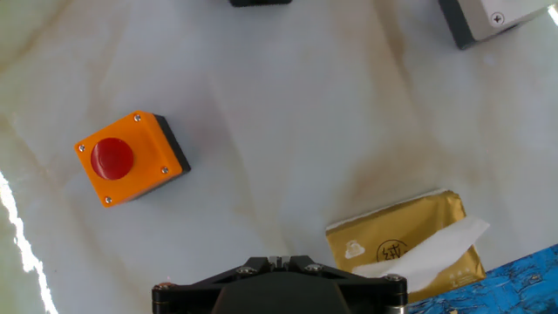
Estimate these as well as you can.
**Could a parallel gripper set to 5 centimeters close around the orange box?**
No

